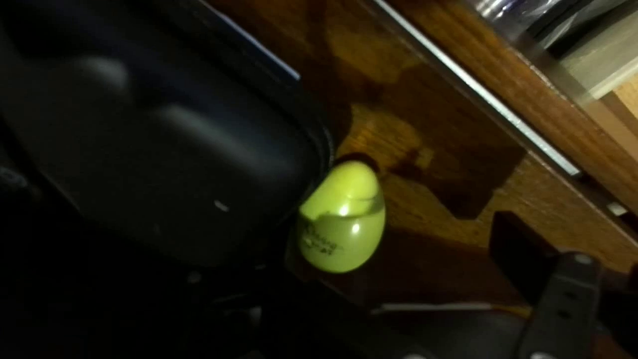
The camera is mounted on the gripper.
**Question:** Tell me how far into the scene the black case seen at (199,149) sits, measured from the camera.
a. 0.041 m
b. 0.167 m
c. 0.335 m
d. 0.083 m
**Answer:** d

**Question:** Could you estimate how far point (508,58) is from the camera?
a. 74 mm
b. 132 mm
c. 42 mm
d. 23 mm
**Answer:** b

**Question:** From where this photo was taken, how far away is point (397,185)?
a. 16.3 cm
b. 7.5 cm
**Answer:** a

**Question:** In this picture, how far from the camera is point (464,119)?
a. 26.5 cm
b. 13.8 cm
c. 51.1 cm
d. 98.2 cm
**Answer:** b

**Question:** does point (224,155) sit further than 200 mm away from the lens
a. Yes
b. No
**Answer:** b

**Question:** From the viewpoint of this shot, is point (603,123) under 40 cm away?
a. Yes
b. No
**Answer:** a

